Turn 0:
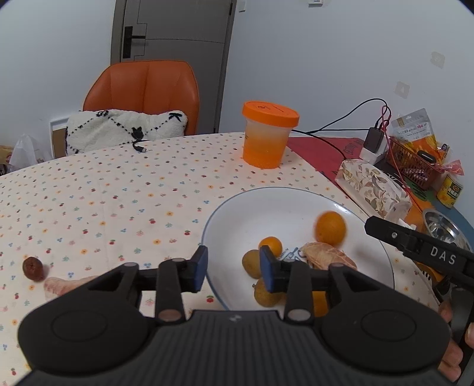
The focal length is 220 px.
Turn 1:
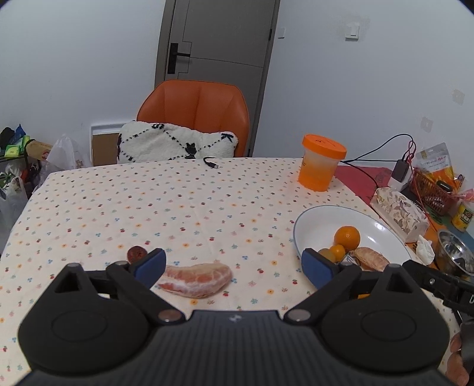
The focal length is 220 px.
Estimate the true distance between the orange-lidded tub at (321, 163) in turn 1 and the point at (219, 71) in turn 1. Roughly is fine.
~1.38 m

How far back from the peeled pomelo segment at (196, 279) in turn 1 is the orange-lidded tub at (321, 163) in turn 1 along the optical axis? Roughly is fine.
~0.22 m

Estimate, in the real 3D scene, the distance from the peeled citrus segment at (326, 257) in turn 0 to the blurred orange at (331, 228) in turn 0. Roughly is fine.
~0.04 m

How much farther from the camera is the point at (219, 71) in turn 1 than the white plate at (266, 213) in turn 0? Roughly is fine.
1.20 m

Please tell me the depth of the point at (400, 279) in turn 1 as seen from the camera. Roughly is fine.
~0.07 m

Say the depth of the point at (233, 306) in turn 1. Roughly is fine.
~0.22 m

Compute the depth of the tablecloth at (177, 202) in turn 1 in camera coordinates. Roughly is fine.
~0.36 m

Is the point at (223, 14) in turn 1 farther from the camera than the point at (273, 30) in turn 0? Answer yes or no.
Yes

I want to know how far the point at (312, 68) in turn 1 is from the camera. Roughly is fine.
~1.13 m

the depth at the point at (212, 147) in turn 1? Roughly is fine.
~0.80 m

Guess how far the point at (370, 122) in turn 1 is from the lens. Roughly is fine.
~0.86 m

